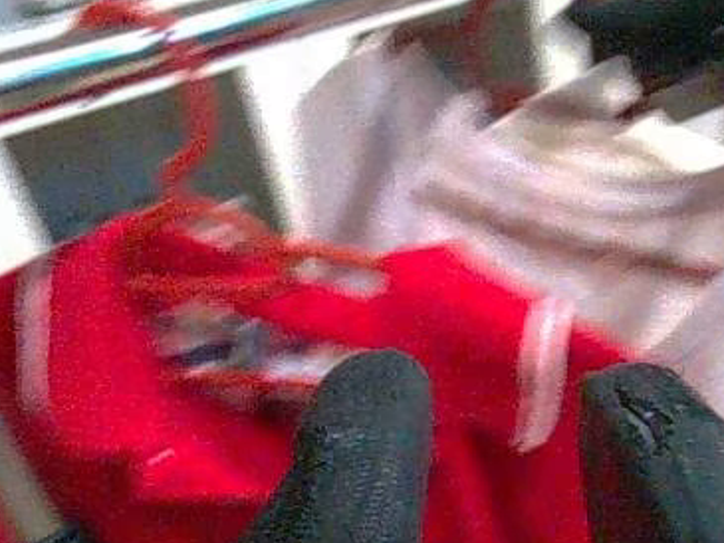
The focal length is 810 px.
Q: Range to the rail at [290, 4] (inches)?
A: Looks like 11.8 in.
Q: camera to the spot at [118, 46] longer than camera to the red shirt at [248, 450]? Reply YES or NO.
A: NO.
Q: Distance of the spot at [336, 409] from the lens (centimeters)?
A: The depth is 7.9 cm.
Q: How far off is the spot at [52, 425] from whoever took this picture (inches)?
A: About 12.5 in.
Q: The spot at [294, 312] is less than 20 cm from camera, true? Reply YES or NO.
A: NO.
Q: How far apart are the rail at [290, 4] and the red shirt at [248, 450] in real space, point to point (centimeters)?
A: The distance is about 17.4 cm.
